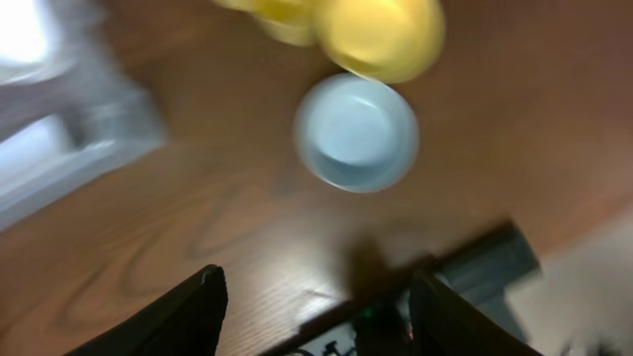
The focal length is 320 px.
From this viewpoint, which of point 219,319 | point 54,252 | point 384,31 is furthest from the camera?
point 54,252

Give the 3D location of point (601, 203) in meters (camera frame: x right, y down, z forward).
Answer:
(0.342, 0.031, 0.377)

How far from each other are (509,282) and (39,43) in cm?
62.2

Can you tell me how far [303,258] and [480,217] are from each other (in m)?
0.218

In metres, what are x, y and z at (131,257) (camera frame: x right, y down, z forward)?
(-0.227, 0.100, 0.395)

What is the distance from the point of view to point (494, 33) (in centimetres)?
37.0

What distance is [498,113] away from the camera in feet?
1.229

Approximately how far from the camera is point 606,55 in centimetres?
36.7

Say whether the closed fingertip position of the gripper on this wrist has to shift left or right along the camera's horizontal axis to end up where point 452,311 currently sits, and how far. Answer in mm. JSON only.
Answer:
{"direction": "right", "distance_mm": 30}

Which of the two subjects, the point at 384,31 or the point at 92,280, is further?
the point at 92,280

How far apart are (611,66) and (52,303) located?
732mm

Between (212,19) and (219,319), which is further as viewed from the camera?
(212,19)

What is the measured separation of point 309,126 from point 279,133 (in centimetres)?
3.6

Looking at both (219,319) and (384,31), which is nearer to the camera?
(219,319)

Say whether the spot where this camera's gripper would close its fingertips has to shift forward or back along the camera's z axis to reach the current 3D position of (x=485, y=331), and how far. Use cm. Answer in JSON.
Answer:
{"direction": "back", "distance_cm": 3.4}

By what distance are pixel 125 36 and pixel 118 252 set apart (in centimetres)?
26.4

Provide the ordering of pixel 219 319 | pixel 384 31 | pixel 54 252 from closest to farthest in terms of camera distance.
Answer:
pixel 219 319, pixel 384 31, pixel 54 252

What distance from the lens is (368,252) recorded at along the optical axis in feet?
1.271

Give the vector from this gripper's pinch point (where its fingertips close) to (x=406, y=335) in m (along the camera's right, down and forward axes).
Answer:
(0.082, 0.105, 0.186)

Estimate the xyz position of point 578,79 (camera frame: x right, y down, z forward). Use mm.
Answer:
(308, -113, 370)

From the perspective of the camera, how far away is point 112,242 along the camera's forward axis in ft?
1.296

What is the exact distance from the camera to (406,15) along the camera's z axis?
365 mm

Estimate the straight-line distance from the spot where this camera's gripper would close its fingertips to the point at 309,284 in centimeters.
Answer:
31.2

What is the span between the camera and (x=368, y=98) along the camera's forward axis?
0.378 meters

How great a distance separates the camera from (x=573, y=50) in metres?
0.368

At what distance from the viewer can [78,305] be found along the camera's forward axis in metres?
0.400

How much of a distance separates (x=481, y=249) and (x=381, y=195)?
13.3cm
